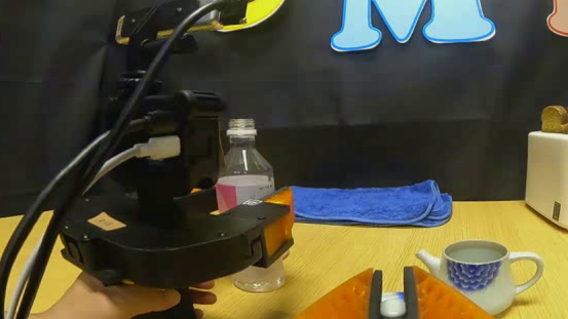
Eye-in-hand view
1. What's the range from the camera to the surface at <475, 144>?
about 22.6 in
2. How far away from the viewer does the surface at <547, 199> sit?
about 15.7 in
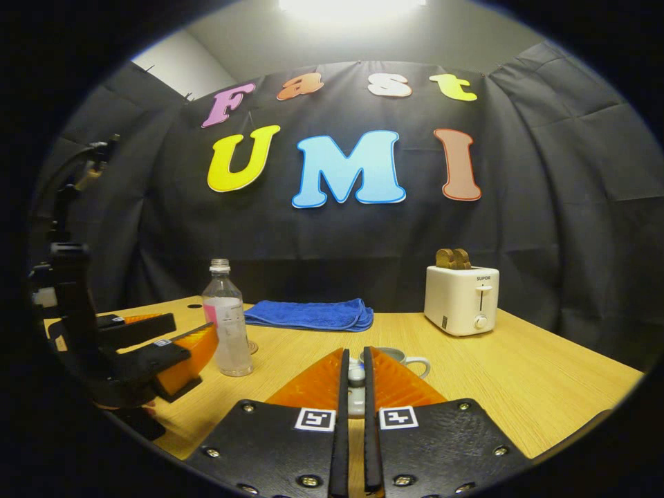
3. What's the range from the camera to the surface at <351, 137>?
about 26.8 in
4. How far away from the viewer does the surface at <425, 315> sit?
about 22.2 in
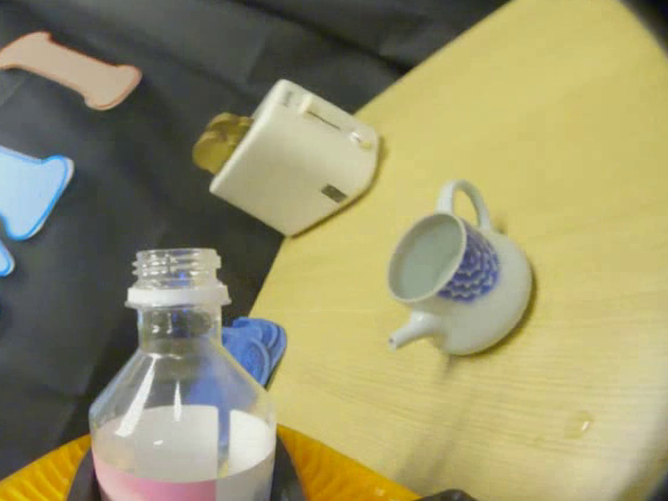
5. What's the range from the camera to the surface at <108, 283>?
about 18.4 in
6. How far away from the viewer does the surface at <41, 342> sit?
about 15.4 in
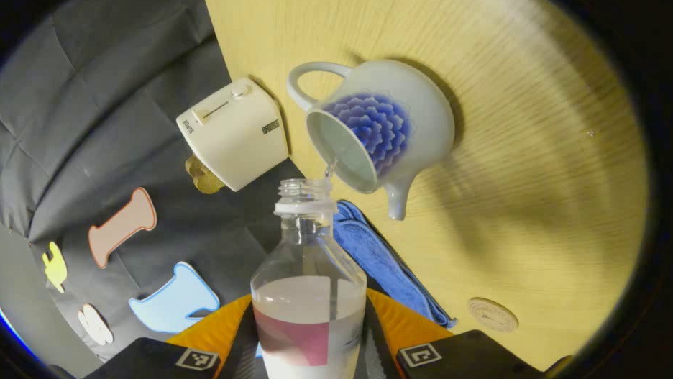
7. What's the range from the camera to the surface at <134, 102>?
about 13.1 in
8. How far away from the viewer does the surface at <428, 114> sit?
about 4.1 in
